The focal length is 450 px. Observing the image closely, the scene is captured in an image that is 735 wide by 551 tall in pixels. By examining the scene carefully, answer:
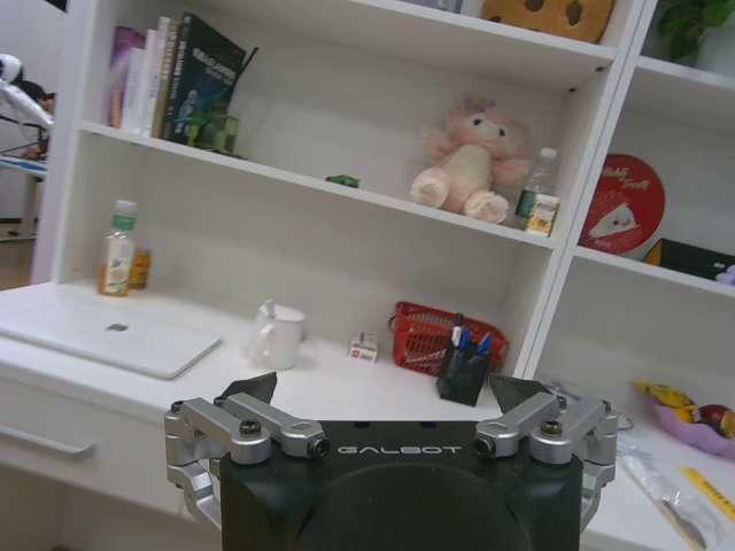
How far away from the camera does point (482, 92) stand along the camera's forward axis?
3.418ft

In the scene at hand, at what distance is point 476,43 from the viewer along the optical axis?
0.863 metres

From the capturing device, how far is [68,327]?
73.0 centimetres

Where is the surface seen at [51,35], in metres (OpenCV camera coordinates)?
(-2.980, -2.342, 4.277)

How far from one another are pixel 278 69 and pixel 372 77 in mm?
229

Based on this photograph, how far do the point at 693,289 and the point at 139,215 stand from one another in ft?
4.542

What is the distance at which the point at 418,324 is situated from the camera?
0.946m

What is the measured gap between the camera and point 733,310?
1060mm

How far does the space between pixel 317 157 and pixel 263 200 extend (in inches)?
6.78

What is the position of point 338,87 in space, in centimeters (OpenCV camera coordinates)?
(-5.7, -45.8, 107.2)

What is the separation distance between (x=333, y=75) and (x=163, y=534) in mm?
1291

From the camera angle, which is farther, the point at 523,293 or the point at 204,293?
the point at 204,293

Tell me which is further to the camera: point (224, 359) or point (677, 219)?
point (677, 219)

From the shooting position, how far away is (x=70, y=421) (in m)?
0.609

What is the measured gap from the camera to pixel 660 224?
1.052 metres

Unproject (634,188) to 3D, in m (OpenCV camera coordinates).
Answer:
(0.594, -0.196, 0.972)

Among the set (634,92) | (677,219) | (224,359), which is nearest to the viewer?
(224,359)

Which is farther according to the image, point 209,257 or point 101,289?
point 209,257

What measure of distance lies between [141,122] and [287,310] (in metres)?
0.513

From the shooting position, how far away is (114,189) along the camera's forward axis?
1.056 metres

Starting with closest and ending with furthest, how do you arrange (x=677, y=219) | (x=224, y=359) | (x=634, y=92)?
(x=224, y=359) < (x=634, y=92) < (x=677, y=219)

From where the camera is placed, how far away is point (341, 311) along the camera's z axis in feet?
3.778

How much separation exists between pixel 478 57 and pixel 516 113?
0.178 m
